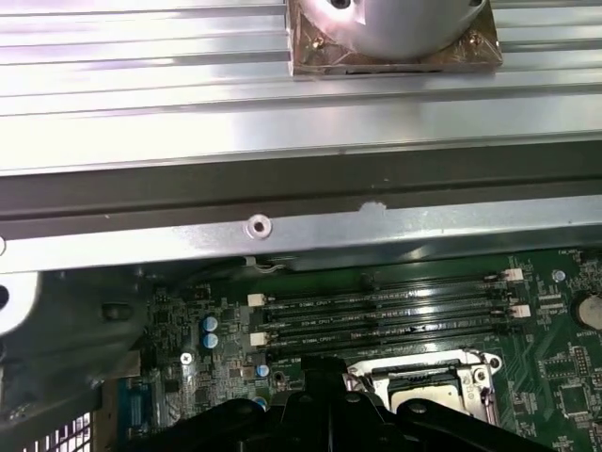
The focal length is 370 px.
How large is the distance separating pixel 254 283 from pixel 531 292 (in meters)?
0.173

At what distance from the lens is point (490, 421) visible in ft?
0.685

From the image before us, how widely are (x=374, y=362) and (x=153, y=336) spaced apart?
0.128m

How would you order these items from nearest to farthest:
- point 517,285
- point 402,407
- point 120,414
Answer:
point 402,407, point 120,414, point 517,285

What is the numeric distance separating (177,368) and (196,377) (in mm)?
12

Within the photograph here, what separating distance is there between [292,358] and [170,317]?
0.074m

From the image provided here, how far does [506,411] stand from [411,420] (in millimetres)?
154

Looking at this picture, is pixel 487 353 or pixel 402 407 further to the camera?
pixel 487 353

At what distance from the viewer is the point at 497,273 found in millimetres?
225

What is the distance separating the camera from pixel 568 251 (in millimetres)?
237

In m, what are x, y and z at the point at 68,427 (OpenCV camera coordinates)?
(-0.094, 0.080, 0.149)

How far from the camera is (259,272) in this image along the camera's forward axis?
214 mm

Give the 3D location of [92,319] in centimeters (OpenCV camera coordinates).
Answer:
(-6.9, 2.9, 12.3)

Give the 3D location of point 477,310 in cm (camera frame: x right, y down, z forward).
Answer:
(10.8, 4.8, 22.4)

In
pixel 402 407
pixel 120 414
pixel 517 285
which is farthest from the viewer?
pixel 517 285

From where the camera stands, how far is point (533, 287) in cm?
23.3

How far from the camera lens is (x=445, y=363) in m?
0.216

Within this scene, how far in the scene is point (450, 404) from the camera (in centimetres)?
20.8

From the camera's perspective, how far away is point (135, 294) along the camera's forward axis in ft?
0.508

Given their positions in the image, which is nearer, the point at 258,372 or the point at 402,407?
the point at 402,407

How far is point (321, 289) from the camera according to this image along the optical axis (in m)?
0.222

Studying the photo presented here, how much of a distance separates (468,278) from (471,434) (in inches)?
5.82
